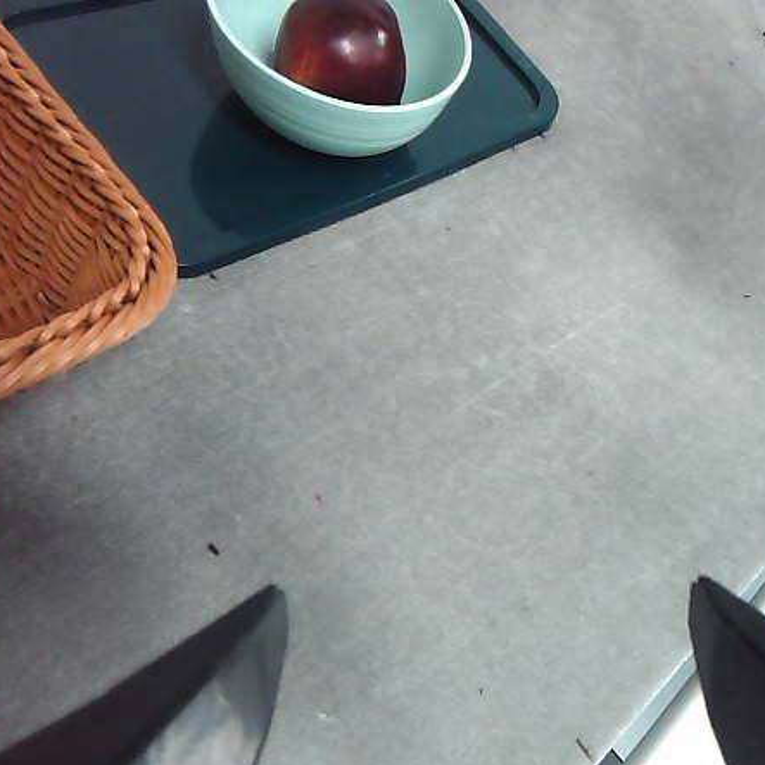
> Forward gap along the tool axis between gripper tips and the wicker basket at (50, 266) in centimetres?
It's 18.9 centimeters.
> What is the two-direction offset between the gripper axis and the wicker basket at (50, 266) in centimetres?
Translate 16.4 centimeters left and 2.0 centimeters up.
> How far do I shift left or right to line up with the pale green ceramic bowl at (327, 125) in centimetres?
Just about 7.3 centimeters left.
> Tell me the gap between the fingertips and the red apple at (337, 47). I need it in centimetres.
Approximately 30.1 centimeters.
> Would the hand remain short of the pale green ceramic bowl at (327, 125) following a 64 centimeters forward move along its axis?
no
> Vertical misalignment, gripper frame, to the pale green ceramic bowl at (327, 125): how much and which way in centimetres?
I'd say 7.0 centimeters up.
